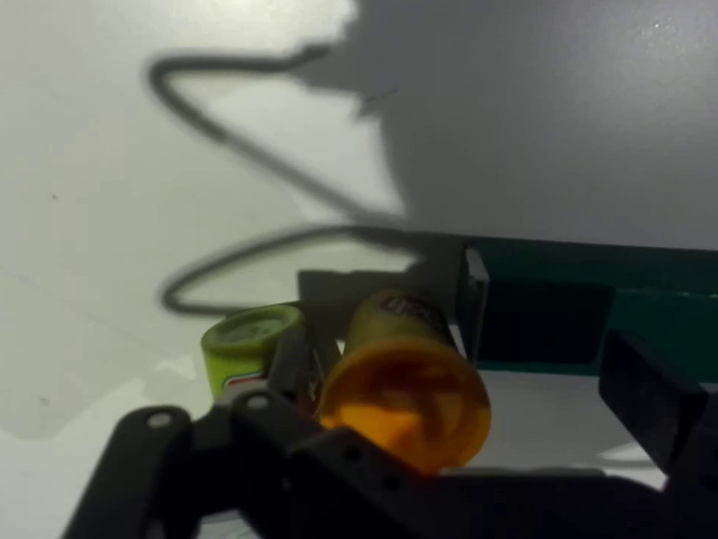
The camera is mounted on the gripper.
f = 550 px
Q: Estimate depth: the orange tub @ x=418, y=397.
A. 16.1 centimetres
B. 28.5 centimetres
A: A.
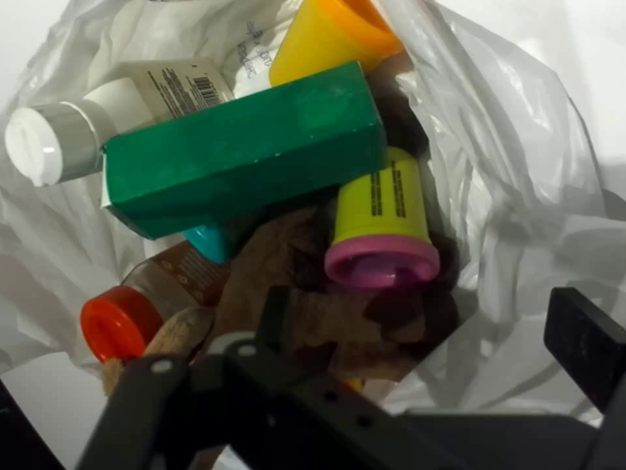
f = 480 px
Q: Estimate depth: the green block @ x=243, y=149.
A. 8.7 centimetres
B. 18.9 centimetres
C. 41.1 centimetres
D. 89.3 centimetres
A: B.
